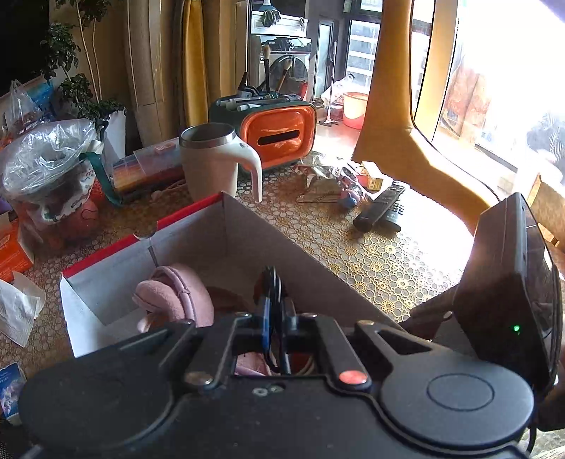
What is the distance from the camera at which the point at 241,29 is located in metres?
1.081

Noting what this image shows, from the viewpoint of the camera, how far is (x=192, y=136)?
37.1 cm

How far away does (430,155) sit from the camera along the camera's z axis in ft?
2.373

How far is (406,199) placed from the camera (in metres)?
0.467

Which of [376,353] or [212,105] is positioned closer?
[376,353]

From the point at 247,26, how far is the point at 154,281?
4.817ft

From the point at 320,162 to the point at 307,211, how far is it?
0.129m

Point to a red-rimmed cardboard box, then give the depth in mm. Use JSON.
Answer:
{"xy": [226, 229], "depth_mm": 307}

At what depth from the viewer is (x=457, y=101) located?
61.53 inches

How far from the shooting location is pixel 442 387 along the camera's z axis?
0.049 m

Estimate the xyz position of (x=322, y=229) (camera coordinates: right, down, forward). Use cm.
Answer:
(6.9, -1.9, 40.1)

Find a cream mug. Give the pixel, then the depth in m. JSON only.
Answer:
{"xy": [211, 162], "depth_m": 0.350}

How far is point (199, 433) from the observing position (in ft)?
0.138

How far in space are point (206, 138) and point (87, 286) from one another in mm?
279

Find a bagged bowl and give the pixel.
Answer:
[45,162]

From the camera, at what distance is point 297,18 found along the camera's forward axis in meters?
1.373

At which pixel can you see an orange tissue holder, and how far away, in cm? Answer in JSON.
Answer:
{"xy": [279, 134], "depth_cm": 46.1}

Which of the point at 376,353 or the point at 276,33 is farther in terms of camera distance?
the point at 276,33

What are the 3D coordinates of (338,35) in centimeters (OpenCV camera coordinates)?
(57.4, -195.6, 188.1)

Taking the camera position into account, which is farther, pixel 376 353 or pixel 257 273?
pixel 257 273

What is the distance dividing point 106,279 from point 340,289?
22.2 cm
